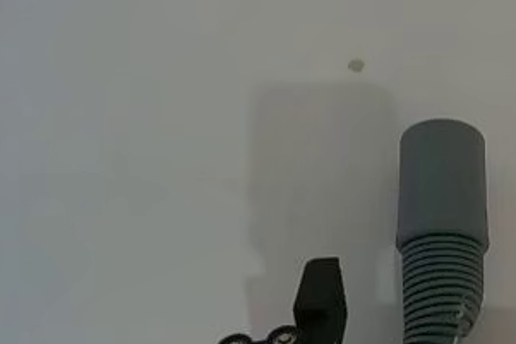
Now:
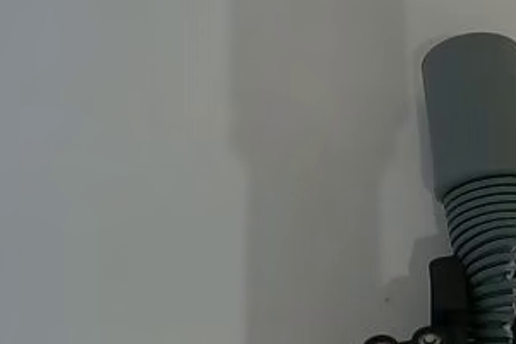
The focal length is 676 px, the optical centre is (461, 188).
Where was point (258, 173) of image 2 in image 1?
[235, 246]
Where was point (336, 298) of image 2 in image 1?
out of view
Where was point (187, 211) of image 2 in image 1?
[175, 279]
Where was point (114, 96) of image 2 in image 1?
[116, 185]
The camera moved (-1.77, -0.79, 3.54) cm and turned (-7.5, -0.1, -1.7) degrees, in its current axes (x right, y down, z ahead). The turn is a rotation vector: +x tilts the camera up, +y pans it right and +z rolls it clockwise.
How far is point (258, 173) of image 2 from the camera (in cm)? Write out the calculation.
Match in image 1: (235, 246)
Lens distortion: small
With the camera's turn undone = (235, 246) rotated by (7.5, 0.1, 1.7) degrees = (236, 151)
Shift in x = 236 - 258 = -22 px
Pixels from centre = 236 - 461 = -225 px
Depth = (focal length × move right - pixels from centre × move ahead) / shift = (676 × (-1.77) - (-225) × 3.54) / (-22) = (-1196.52 - (-796.5)) / (-22) = -400.02 / (-22) = 18.2 cm
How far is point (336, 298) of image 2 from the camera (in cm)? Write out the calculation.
Match in image 1: out of view, so can't triangulate
Depth by eye ≈ 17.3 cm
